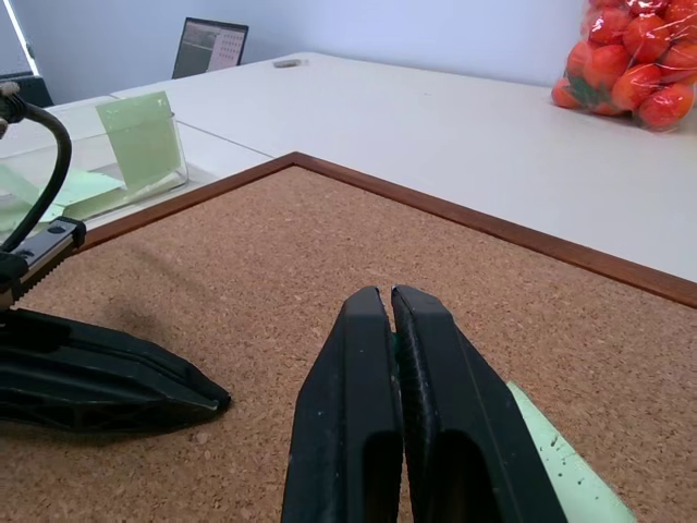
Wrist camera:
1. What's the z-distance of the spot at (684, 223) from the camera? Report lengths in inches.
Close to 10.7in.
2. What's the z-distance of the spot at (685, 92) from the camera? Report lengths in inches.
Close to 15.2in.
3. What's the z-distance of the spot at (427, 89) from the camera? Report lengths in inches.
Close to 22.8in.
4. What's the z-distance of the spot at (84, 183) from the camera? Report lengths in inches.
Close to 13.3in.
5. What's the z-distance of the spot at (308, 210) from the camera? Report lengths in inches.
Close to 10.8in.
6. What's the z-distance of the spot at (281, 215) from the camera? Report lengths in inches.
Close to 10.7in.
